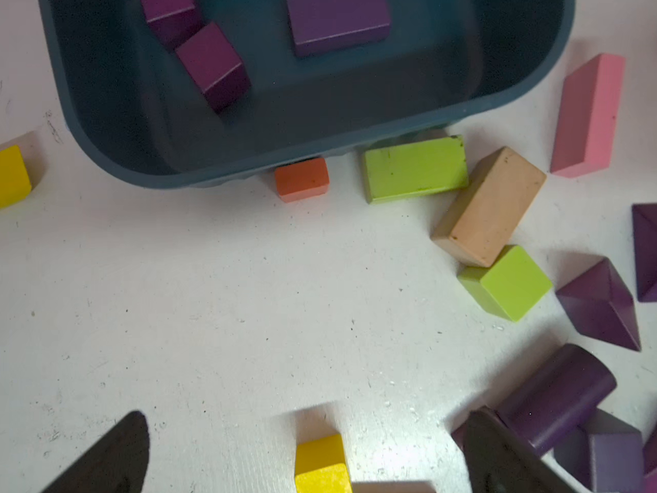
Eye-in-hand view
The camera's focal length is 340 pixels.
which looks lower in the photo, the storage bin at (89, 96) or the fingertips the fingertips
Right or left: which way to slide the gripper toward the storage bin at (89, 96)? left
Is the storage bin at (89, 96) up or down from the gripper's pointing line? up
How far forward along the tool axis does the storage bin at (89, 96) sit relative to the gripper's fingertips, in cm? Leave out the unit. 12.1
